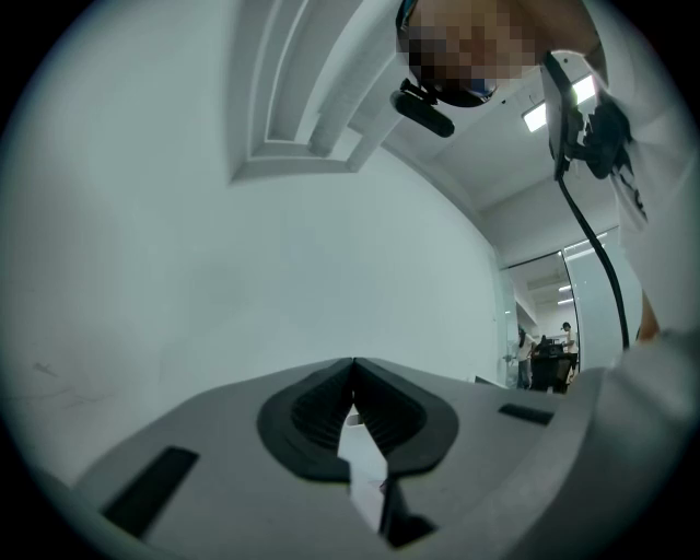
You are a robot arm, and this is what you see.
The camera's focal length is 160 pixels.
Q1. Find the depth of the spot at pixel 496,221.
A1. 217.7 cm

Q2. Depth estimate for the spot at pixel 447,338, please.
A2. 87.0 cm

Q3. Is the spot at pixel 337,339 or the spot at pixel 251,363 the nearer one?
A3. the spot at pixel 251,363

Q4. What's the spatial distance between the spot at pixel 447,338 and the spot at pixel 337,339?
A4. 70.8 cm

